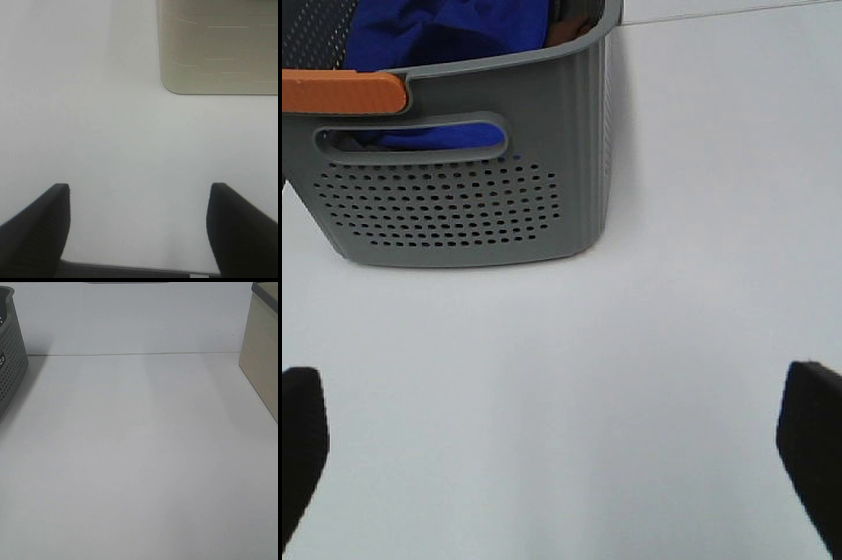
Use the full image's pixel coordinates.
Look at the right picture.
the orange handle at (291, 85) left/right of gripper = Left
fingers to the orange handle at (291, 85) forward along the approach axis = 234 millimetres
